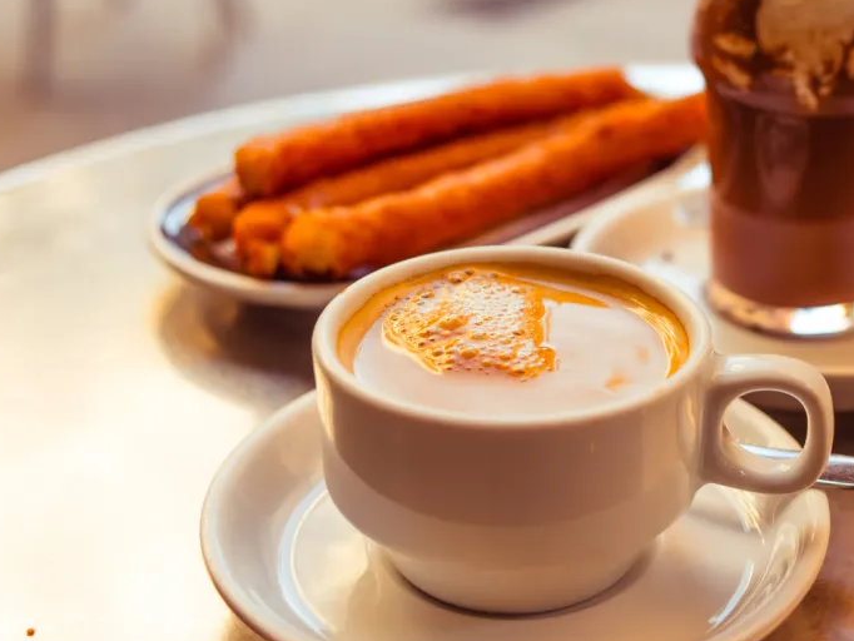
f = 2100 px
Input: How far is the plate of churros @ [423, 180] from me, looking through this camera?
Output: 70.1 centimetres
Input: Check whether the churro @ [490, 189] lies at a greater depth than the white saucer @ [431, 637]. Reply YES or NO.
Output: YES
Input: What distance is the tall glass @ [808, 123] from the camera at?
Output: 61.9 centimetres
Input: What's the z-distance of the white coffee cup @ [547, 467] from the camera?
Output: 47.3 centimetres
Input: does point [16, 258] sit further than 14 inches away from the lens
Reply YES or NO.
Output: YES
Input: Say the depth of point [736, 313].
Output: 64.1 centimetres
